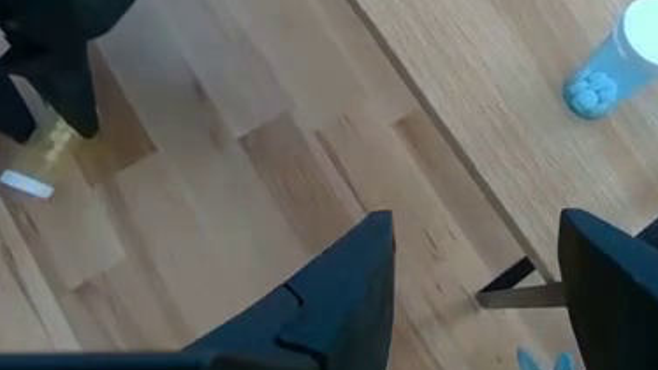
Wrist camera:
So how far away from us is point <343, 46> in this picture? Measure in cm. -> That's 39.6 cm.
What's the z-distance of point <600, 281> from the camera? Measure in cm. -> It's about 8.1 cm away.
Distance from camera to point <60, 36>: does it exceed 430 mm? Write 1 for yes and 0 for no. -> 0
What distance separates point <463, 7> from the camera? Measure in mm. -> Its depth is about 243 mm.
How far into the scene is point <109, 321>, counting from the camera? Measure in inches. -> I'd estimate 14.2 in.
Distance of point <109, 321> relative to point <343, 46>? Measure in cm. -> It comes to 22.1 cm.
